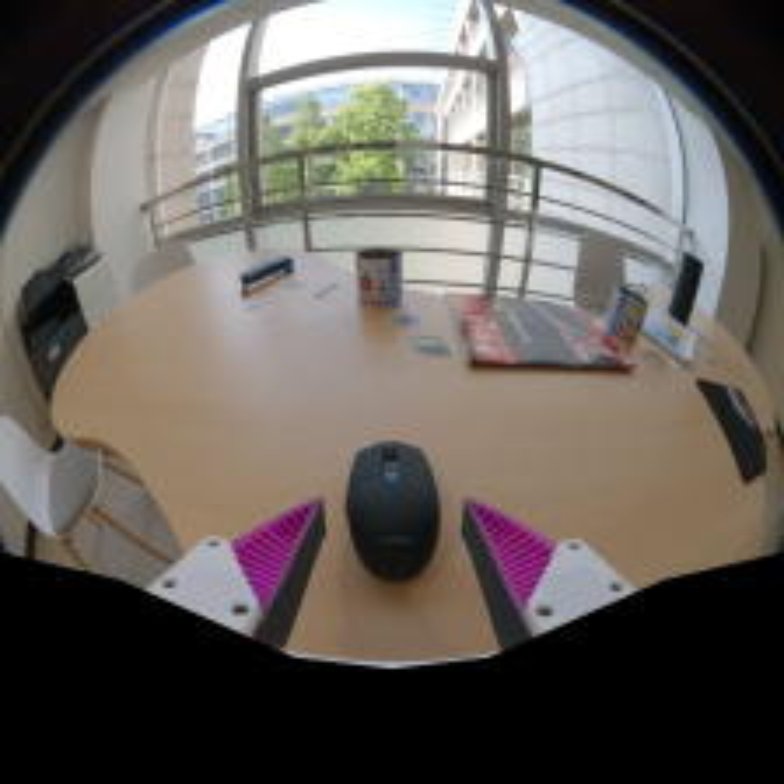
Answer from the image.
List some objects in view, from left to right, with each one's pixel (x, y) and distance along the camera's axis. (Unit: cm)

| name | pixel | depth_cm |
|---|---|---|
| white chair | [166, 260] | 102.2 |
| black stapler | [278, 267] | 60.8 |
| printed tin can | [379, 274] | 43.1 |
| black computer mouse | [393, 505] | 18.2 |
| small paper card | [425, 344] | 38.8 |
| red and black magazine | [502, 330] | 41.0 |
| white chair | [600, 260] | 113.5 |
| printed tin can | [624, 316] | 39.3 |

